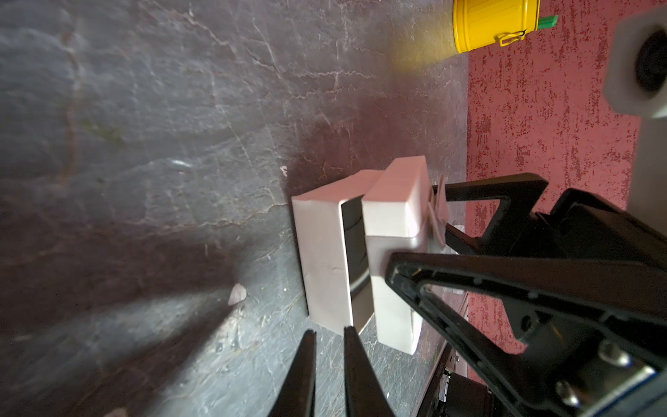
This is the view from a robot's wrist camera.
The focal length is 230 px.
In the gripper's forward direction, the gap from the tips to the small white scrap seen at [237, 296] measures 0.014 m.
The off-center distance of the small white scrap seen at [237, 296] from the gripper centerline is 0.042 m left.
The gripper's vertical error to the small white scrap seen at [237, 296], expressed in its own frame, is 0.008 m up.
